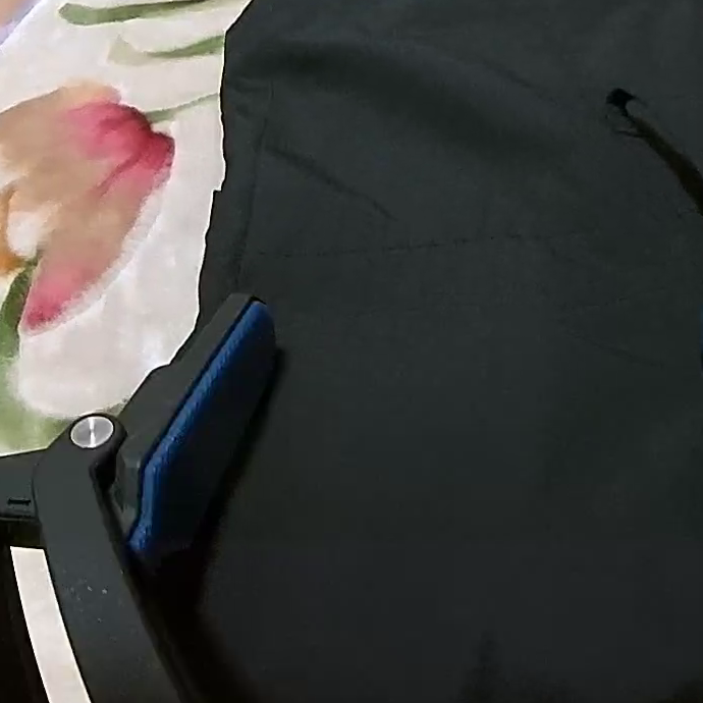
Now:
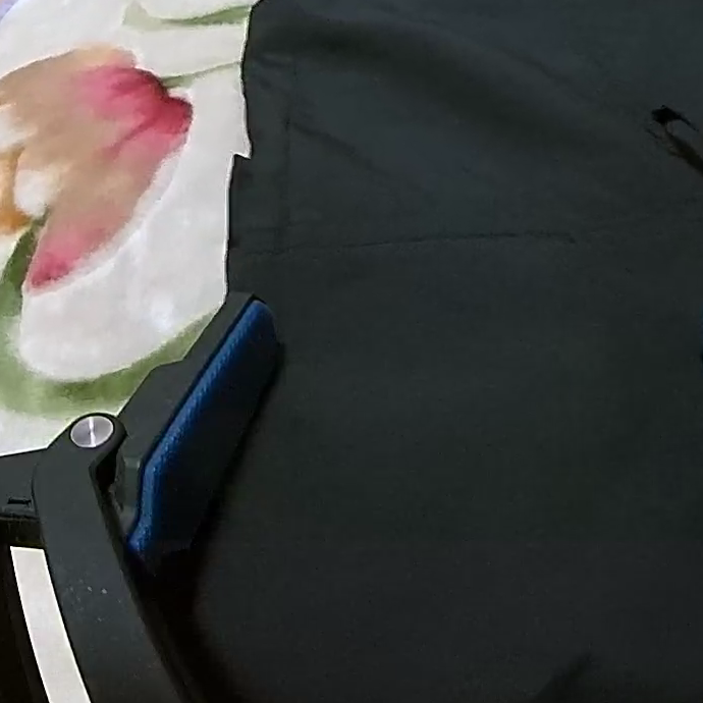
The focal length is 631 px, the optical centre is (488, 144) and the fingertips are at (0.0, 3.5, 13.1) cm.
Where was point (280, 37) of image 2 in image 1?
[255, 61]
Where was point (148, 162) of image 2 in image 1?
[134, 199]
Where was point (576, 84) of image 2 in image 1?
[548, 91]
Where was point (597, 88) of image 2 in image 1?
[569, 94]
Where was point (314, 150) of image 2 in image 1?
[293, 172]
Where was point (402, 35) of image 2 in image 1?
[374, 51]
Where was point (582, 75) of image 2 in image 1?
[553, 82]
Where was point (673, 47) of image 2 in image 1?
[644, 56]
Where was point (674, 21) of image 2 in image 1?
[646, 29]
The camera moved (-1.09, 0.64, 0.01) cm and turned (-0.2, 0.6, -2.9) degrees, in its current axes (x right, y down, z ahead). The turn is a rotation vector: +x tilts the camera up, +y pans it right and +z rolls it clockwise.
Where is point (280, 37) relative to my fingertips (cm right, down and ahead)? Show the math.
Match in image 1: (255, 61)
Lens distortion: too large to triangulate
Depth ≈ 22.4 cm
Right of the camera ≈ -7.8 cm
Down from the camera ≈ -4.0 cm
From the fingertips = (right, down, depth) − fingertips = (-7.8, -4.0, 22.4) − (0.0, 3.5, 13.1) = (-7.8, -7.5, 9.3) cm
Is that point where the fingertips would close? no
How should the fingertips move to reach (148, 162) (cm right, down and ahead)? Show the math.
Match in image 1: (134, 199)
Lens distortion: too large to triangulate
Depth ≈ 21.2 cm
Right of the camera ≈ -12.8 cm
Down from the camera ≈ 0.7 cm
From the fingertips = (right, down, depth) − fingertips = (-12.8, 0.7, 21.2) − (0.0, 3.5, 13.1) = (-12.8, -2.8, 8.1) cm
Is that point where the fingertips would close? no
